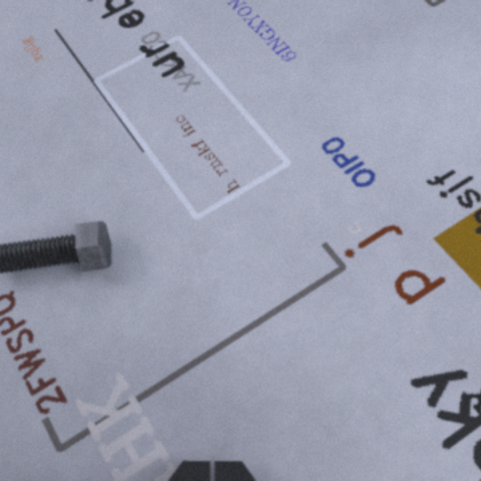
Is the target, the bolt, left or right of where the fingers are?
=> left
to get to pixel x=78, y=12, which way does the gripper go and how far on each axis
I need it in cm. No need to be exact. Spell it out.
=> left five centimetres, up thirteen centimetres, forward eight centimetres
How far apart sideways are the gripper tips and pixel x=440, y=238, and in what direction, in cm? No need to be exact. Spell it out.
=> right six centimetres
